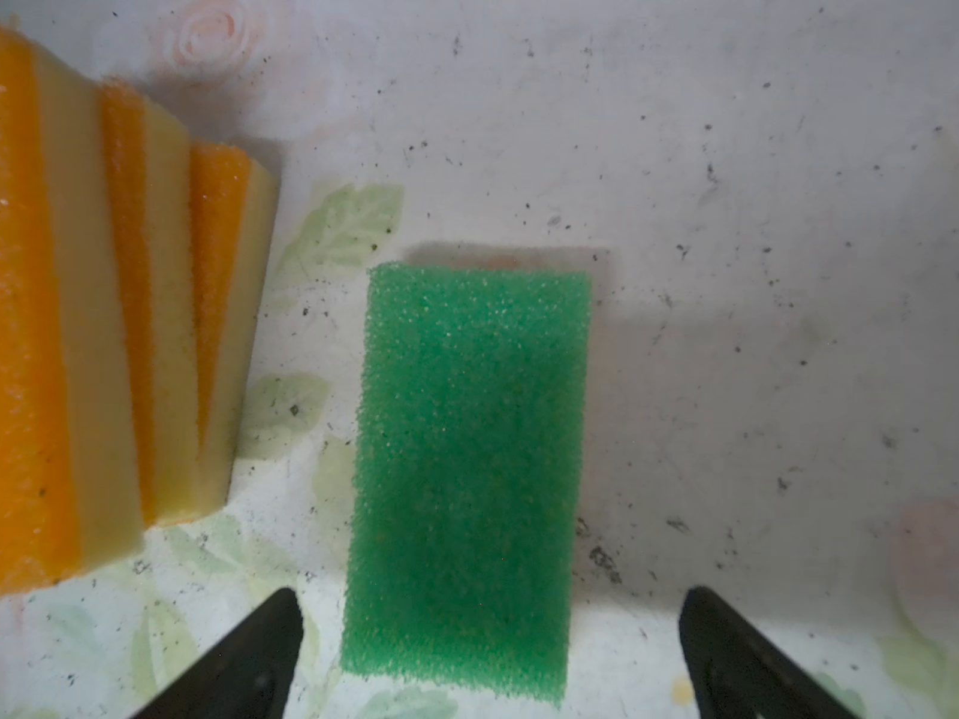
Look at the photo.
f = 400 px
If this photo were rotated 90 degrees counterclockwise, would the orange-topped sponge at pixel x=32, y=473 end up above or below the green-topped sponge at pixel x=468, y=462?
below
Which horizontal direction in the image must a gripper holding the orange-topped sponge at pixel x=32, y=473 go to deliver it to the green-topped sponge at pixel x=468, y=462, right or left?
right
